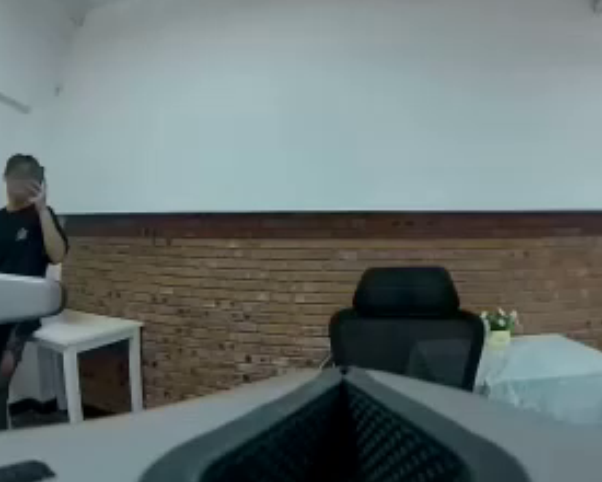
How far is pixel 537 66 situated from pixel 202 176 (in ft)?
6.329

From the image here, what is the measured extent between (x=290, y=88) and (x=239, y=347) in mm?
1440

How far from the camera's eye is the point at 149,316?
197.3cm

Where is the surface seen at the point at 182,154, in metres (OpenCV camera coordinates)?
(-0.674, -0.478, 1.800)

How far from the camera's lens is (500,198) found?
1.410 meters

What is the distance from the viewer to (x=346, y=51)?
62.93 inches

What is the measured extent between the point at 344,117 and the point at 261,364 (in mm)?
1396

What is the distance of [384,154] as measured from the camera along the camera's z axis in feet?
5.071

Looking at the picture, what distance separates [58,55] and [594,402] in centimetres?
370.3

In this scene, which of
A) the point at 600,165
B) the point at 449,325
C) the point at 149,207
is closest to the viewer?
the point at 449,325

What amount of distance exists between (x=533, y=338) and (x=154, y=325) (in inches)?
83.44

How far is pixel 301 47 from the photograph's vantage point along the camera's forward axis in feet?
5.439

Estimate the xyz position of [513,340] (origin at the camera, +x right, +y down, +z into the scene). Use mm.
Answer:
(1020, 507, 1395)

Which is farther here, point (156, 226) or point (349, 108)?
point (156, 226)

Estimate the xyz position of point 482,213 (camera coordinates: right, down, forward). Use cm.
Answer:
(93.2, -13.2, 154.1)

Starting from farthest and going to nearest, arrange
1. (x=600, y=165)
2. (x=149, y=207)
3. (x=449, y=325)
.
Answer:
(x=149, y=207), (x=600, y=165), (x=449, y=325)

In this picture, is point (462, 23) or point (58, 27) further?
point (58, 27)

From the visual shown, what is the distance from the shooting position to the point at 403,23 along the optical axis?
1.532 metres

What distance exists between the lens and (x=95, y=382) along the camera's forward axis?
2074mm

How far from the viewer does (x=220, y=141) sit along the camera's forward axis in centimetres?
174.7

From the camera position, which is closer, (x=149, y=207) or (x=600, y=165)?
(x=600, y=165)

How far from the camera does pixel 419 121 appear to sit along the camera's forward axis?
1.508m

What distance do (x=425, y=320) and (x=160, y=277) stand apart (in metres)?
1.563
